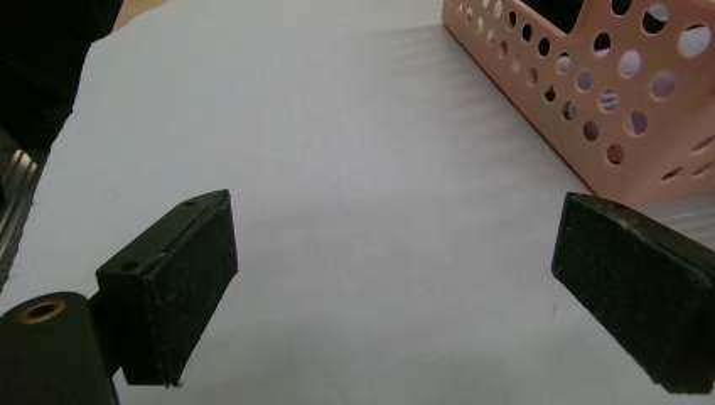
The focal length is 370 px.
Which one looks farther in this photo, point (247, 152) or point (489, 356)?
point (247, 152)

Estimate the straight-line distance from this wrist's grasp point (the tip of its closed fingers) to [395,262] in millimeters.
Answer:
29

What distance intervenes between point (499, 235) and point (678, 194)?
0.08 m

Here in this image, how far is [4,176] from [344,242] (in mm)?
1519

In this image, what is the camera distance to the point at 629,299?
0.07 metres

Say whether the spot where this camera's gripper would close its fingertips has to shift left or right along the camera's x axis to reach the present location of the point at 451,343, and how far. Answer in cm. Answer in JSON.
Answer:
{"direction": "right", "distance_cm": 2.1}

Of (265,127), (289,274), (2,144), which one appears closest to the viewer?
(289,274)

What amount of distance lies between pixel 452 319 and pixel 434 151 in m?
0.09

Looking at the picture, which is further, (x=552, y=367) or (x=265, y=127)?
(x=265, y=127)

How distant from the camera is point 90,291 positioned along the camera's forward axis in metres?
0.12

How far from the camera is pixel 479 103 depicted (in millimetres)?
206

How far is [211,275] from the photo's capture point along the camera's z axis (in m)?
0.08

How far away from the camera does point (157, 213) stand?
15.0 cm

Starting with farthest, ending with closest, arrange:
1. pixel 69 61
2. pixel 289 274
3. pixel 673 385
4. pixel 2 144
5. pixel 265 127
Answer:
pixel 2 144 → pixel 69 61 → pixel 265 127 → pixel 289 274 → pixel 673 385

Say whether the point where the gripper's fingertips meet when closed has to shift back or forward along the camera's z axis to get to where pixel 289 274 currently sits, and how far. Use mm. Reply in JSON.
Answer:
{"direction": "forward", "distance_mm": 20}

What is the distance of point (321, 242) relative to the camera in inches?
5.65

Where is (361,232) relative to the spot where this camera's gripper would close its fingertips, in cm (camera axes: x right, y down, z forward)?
(-0.8, 0.4, 3.3)

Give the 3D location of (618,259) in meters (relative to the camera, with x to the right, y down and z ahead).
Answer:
(0.055, 0.012, 0.077)

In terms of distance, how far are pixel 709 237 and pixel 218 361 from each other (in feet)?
0.63

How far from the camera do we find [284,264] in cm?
13.7

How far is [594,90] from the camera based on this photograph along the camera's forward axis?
149 millimetres

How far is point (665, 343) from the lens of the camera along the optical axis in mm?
67

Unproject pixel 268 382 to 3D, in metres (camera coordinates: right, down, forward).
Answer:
(-0.027, 0.054, 0.110)

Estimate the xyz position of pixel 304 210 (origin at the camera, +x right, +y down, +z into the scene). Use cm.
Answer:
(-2.2, 0.3, 15.4)

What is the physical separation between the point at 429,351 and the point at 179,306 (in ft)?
0.26

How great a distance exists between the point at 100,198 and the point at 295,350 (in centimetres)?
10.8
